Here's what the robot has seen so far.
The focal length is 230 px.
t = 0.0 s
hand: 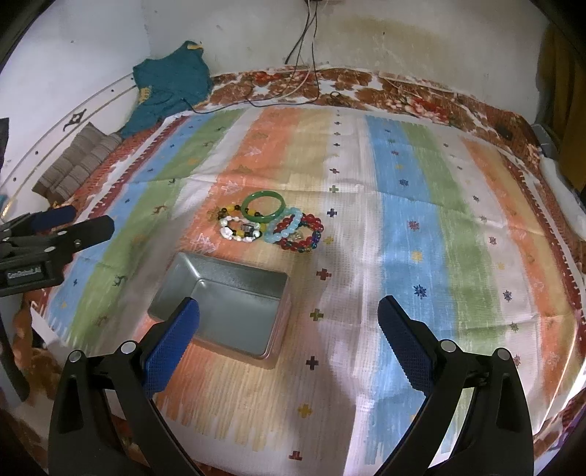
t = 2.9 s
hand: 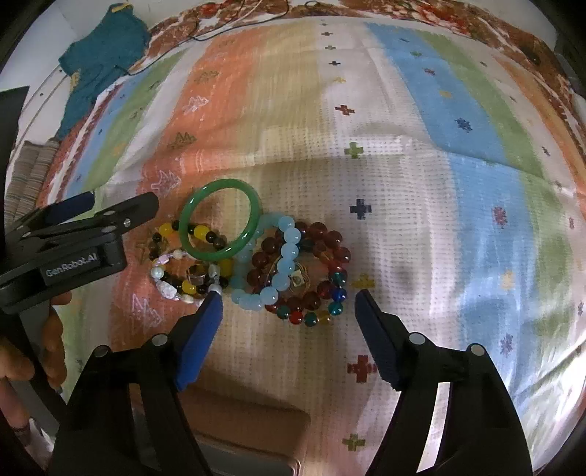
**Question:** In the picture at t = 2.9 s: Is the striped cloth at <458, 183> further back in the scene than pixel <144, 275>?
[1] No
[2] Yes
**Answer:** 1

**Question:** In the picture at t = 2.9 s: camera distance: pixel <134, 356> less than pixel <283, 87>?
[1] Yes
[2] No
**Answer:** 1

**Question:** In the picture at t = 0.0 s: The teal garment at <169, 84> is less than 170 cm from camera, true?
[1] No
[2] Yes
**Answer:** 2

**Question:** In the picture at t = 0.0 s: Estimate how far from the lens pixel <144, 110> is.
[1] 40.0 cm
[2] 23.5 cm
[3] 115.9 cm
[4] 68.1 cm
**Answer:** 4

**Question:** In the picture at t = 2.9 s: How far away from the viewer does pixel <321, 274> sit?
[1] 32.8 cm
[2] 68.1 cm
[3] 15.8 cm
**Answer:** 3

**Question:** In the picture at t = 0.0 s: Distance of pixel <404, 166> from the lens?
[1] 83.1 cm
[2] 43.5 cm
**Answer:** 2

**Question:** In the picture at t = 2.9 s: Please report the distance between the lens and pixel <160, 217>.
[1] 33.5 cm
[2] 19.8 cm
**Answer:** 2

